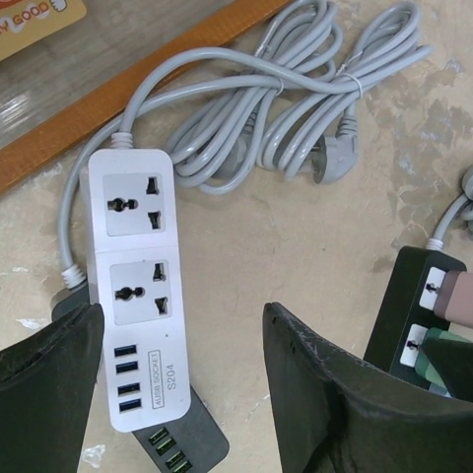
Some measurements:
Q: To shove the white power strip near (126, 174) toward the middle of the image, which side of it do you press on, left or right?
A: left
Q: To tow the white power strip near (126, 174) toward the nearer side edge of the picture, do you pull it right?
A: no
